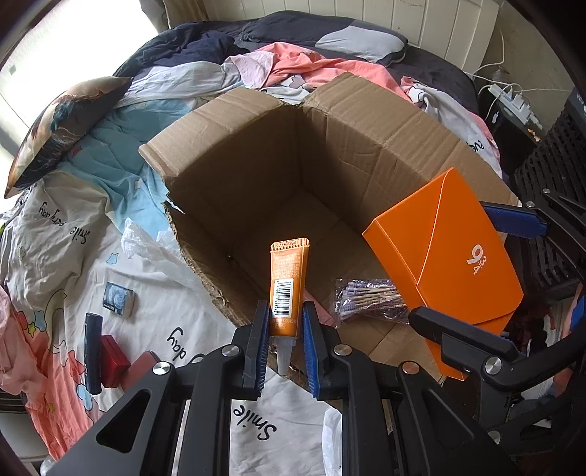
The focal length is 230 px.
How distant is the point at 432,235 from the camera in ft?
0.305

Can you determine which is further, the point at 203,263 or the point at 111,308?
the point at 111,308

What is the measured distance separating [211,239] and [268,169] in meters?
0.103

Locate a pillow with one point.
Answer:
(62, 125)

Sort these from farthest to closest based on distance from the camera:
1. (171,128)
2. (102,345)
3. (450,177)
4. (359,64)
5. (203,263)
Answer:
(359,64)
(102,345)
(171,128)
(203,263)
(450,177)

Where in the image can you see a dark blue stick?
(92, 352)

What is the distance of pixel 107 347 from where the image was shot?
25.7 centimetres

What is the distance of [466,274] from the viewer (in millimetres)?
86

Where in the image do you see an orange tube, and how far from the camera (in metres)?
[288, 282], 0.118 metres

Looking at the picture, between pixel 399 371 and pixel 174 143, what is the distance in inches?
9.29

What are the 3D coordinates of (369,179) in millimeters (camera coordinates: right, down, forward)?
(85, -71, 206)

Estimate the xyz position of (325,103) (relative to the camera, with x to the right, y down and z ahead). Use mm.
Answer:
(40, -143, 184)

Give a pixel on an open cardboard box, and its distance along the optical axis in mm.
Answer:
(256, 165), 227 mm

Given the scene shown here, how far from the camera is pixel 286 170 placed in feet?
0.888

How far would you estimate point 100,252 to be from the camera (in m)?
0.349

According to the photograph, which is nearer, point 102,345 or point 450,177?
point 450,177

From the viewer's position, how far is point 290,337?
10.5 cm

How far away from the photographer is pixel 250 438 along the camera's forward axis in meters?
0.226

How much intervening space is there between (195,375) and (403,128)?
9.00 inches

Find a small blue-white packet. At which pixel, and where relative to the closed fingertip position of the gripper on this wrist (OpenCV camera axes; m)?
(119, 298), offset (-0.267, 0.043, 0.159)

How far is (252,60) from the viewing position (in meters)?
0.428

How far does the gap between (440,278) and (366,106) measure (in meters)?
0.174

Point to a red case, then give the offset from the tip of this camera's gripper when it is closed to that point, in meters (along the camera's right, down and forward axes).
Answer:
[114,361], offset (-0.266, 0.138, 0.116)
